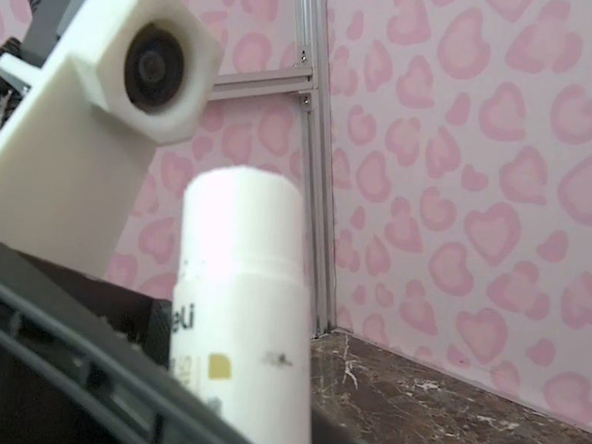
The spot at x=143, y=81 is at a depth of 5.4 inches.
The glue stick at pixel x=244, y=318 appears at a camera distance of 3.1 inches.
Comparing the spot at x=262, y=54 and the spot at x=486, y=1, the more distant object is the spot at x=262, y=54.
From the lens, the spot at x=262, y=84 is about 31.4 inches away.
The spot at x=214, y=237 is at a depth of 3.4 inches.
Measured in 3D, the distance from the spot at x=486, y=1 to the glue stick at pixel x=244, y=318 is 26.7 inches.
